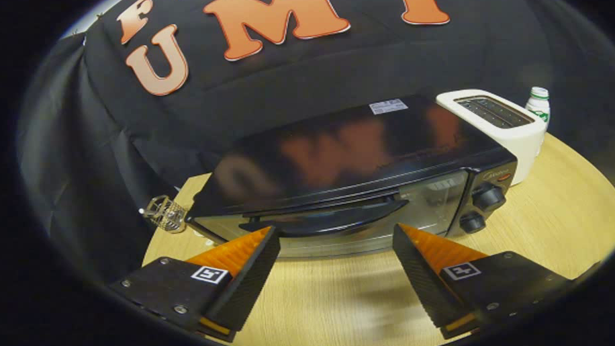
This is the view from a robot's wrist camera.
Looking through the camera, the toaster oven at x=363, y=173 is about 19.2 centimeters away.
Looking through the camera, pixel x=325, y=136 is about 28.5 centimeters away.
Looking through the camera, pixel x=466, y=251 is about 8.8 centimeters away.
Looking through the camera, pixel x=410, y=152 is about 19.4 centimeters away.
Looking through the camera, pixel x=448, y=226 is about 22.6 centimeters away.
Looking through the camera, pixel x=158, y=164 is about 81.0 centimeters away.
